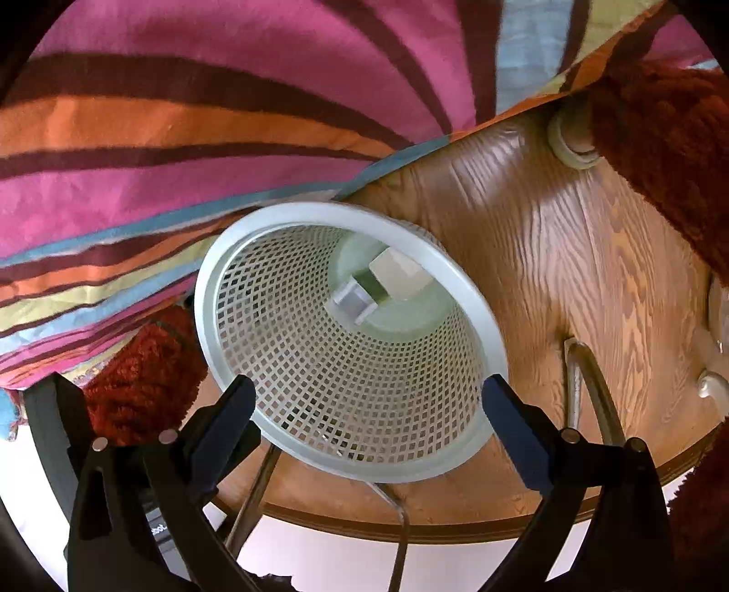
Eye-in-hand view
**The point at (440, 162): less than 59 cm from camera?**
Yes

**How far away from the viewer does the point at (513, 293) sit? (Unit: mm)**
~333 mm

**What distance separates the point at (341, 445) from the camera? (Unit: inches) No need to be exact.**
~10 in

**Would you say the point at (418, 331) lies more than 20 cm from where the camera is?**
Yes

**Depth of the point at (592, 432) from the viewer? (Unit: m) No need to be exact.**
~0.38 m

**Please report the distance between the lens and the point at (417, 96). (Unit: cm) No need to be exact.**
~9 cm

